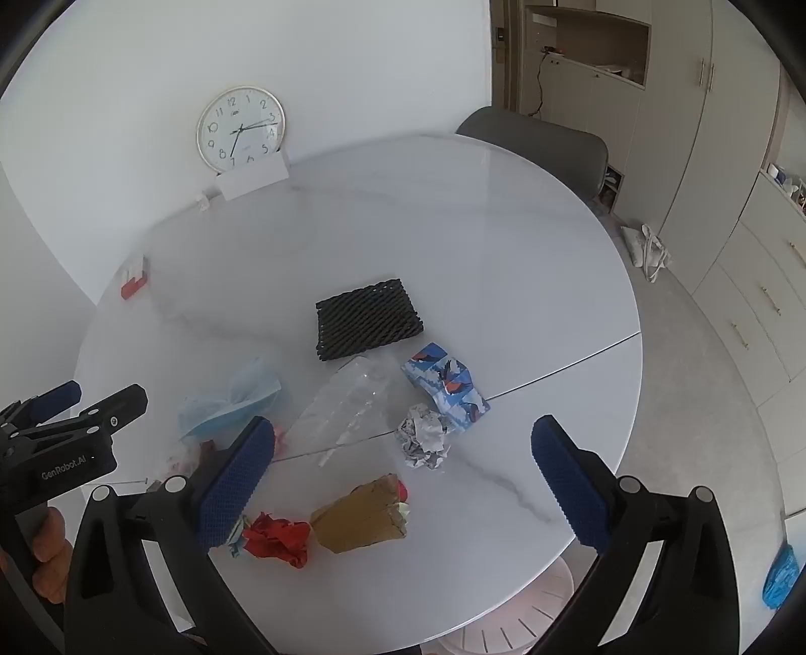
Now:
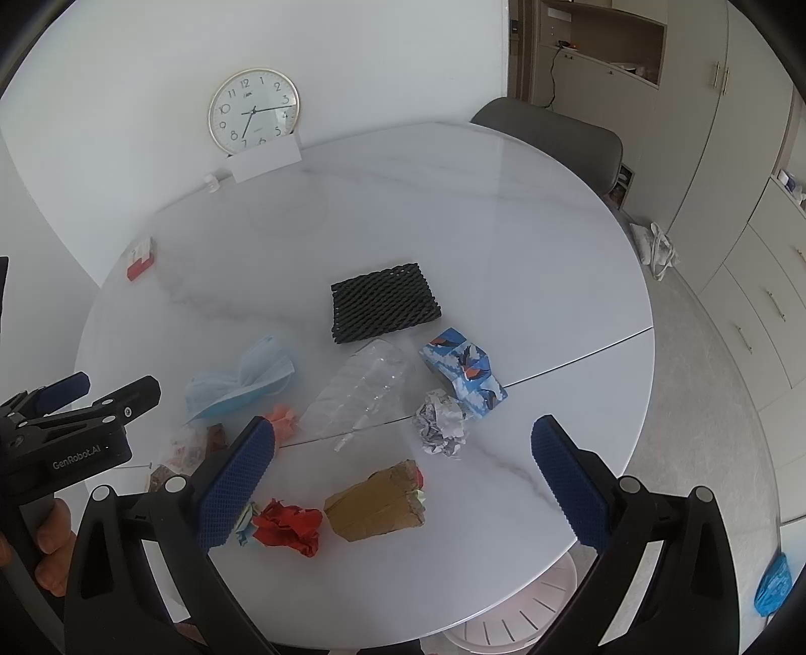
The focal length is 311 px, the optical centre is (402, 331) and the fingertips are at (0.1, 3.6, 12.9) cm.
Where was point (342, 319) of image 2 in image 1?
[327, 337]
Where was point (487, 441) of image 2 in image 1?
[471, 453]
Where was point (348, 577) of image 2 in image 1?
[337, 587]
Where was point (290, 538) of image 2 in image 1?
[279, 550]
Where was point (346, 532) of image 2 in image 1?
[332, 544]
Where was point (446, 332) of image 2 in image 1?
[427, 347]
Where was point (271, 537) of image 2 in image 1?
[261, 549]
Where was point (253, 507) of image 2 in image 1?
[244, 520]
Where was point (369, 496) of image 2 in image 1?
[353, 509]
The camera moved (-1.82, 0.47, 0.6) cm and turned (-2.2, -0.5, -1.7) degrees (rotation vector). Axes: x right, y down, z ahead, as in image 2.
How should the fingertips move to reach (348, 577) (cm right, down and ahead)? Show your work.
Same point in image 1: (337, 587)
Lens distortion: too large to triangulate
Estimated depth ~ 23.4 cm
Right of the camera ~ -5.3 cm
Down from the camera ~ 24.5 cm
Offset = (right, down, depth) - fingertips = (-5.3, 24.5, 23.4) - (0.1, 3.6, 12.9) = (-5.4, 20.9, 10.5) cm
Between the fingers? no
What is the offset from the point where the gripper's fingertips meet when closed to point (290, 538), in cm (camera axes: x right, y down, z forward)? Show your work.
Same point in image 1: (279, 550)
Lens distortion: too large to triangulate
Estimated depth ~ 22.7 cm
Right of the camera ~ -10.3 cm
Down from the camera ~ 19.1 cm
Offset = (right, down, depth) - fingertips = (-10.3, 19.1, 22.7) - (0.1, 3.6, 12.9) = (-10.4, 15.5, 9.8) cm
Between the fingers? no
